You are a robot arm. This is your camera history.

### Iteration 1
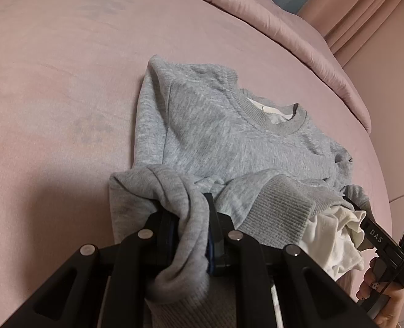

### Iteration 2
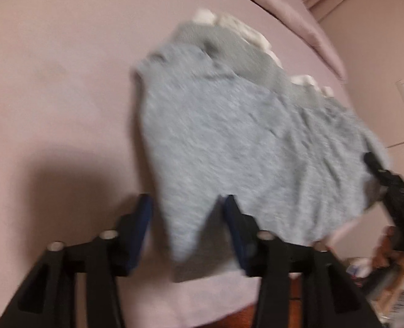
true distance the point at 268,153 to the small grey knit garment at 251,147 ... 0.023 m
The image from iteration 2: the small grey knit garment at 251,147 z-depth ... 0.163 m
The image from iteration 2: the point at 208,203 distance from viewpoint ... 0.127 m
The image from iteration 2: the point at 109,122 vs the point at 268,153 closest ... the point at 109,122
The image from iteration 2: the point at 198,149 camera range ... 0.138 m
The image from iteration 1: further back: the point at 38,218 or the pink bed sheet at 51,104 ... the pink bed sheet at 51,104
